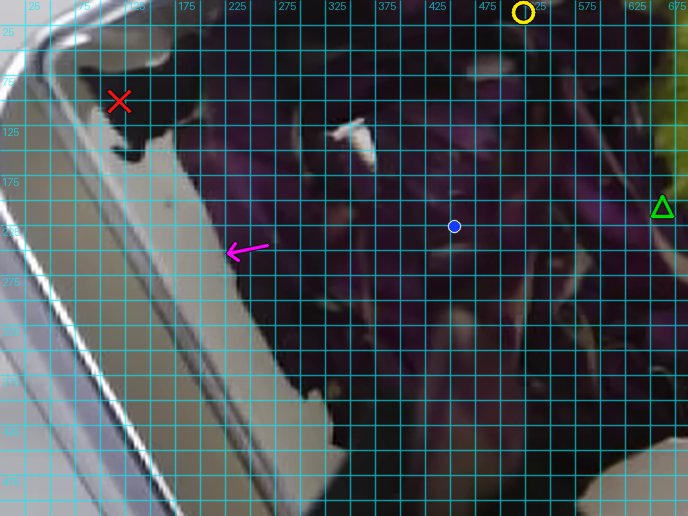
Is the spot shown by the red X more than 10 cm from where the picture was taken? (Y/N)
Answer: Y
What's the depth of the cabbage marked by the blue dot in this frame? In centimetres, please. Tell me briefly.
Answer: Roughly 21.3 cm.
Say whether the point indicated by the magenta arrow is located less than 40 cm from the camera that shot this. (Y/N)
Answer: Y
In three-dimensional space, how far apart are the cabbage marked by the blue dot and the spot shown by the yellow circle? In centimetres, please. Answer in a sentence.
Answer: The distance is about 4.3 cm.
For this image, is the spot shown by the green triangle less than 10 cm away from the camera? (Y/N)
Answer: N
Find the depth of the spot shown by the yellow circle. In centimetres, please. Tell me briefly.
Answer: Depth: 20.4 cm.
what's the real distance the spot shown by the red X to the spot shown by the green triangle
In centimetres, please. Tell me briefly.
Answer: About 10.5 cm.
